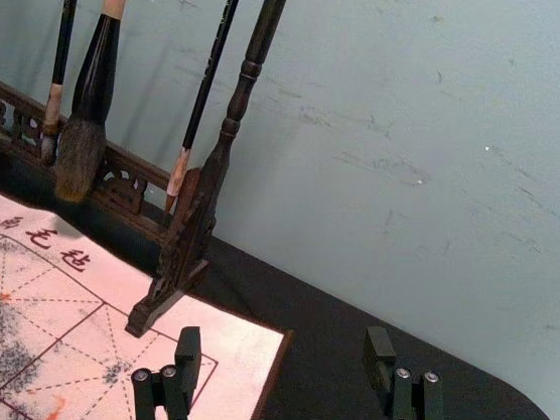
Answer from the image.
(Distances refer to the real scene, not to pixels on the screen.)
| Euclidean pixel 270,326–pixel 41,40 | 40.4 centimetres |
| deeper object, pixel 270,326 vs pixel 41,40 | Pixel 41,40 |
| further back: pixel 73,190 or pixel 39,352 | Pixel 73,190 |
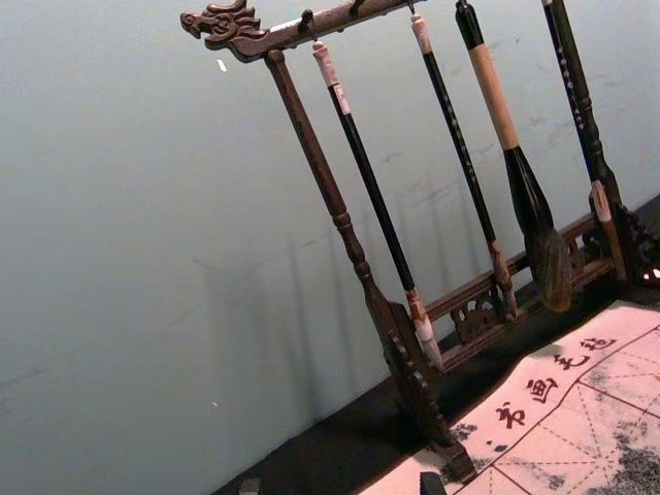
| Euclidean pixel 468,435–pixel 135,36 | 35.7 centimetres |
| further back: pixel 301,32 or pixel 135,36 | Pixel 135,36 |
